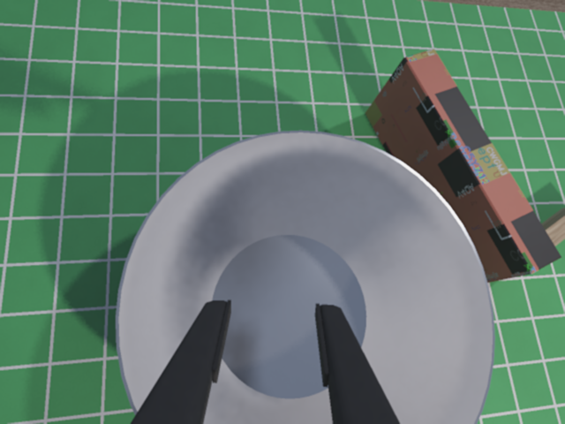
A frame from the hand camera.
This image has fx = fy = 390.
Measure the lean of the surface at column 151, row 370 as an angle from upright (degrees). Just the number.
25

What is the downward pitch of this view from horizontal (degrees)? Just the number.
70

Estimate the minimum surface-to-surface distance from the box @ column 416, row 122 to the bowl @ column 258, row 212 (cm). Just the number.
2.7

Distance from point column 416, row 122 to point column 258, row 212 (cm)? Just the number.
11.0

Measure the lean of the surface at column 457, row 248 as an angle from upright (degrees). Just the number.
12

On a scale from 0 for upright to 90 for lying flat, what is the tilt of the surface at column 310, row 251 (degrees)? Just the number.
90

